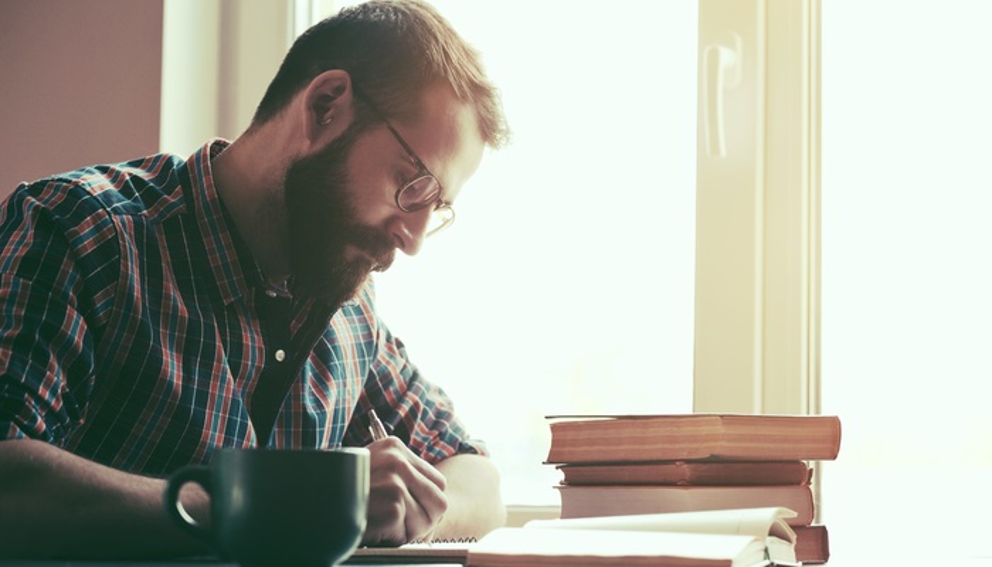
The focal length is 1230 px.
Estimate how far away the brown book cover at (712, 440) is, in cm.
120.4
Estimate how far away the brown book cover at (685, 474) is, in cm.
121.4
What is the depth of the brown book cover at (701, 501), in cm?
119.6
